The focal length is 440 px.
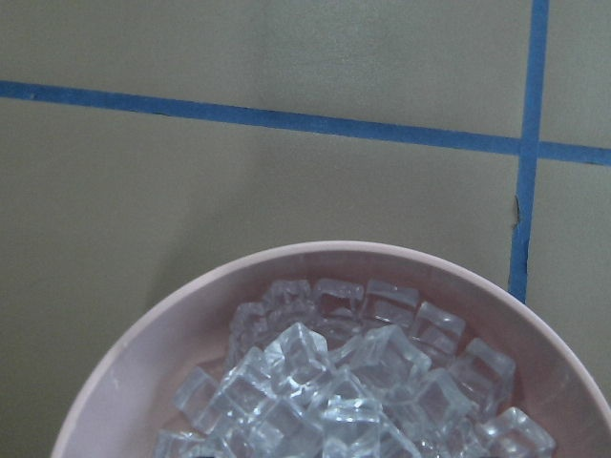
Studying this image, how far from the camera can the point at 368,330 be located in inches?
7.73

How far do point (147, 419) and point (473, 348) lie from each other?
0.149 metres

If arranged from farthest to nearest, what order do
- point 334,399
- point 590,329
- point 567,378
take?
point 590,329 → point 334,399 → point 567,378

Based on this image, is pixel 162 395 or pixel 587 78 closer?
pixel 162 395

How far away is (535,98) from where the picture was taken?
0.255 metres

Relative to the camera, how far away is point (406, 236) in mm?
249

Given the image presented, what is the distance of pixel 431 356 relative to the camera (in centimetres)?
19.2

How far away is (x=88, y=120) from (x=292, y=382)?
0.188m

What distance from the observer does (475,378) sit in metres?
0.191

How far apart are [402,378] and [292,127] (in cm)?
14.7

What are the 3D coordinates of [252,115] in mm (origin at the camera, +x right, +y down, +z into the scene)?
(-31, -64, 255)

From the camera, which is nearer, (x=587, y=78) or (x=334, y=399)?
(x=334, y=399)

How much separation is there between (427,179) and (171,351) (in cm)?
16.3

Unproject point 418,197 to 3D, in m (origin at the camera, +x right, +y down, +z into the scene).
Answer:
(0.064, -0.017, 0.251)

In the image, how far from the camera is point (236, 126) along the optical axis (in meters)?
0.254

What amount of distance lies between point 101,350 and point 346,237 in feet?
0.492

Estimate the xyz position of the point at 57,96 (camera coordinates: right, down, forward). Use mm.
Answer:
(-145, -76, 256)

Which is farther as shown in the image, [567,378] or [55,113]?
[55,113]

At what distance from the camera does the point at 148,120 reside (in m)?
0.255

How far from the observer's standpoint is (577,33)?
0.849 feet

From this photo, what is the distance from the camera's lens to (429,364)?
0.616 ft

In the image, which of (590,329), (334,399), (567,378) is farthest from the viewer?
(590,329)

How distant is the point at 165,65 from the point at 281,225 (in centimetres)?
11.6
